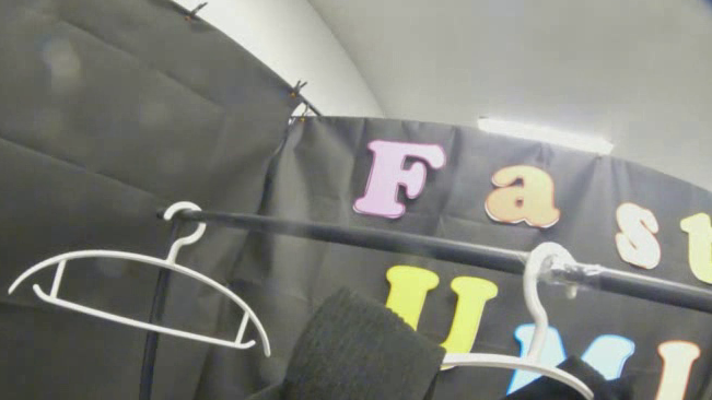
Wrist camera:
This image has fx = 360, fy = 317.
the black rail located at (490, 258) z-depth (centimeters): 24
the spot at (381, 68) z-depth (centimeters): 283
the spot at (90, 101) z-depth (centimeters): 72
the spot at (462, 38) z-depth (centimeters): 226
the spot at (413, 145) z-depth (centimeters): 127
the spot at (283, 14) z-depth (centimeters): 196
